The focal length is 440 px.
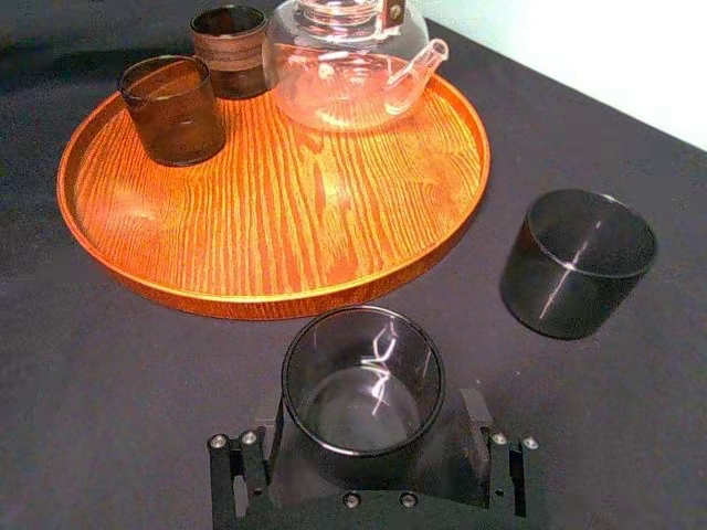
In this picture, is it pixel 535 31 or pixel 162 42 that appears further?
pixel 162 42

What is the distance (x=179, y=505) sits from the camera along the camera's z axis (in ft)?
0.642

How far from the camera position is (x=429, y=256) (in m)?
0.272

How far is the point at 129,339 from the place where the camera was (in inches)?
9.83

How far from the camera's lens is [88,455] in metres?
0.209

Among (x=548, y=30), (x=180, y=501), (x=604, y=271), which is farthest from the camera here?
(x=548, y=30)

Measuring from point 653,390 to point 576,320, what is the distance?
0.173 feet

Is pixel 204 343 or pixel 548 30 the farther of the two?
pixel 548 30

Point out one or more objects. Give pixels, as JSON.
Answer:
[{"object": "dark glass", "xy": [363, 381]}]

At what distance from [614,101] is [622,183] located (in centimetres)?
12.5

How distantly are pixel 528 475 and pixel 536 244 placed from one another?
12.4 cm

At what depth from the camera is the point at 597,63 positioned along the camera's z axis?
40.0cm

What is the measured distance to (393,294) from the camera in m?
0.270

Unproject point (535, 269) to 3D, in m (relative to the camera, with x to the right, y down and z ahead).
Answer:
(0.096, -0.001, 0.232)

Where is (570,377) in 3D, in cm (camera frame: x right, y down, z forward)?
(11.7, 5.7, 23.5)

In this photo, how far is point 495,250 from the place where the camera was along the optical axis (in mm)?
291

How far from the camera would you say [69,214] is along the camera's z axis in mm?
290

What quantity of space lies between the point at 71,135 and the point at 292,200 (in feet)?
0.730
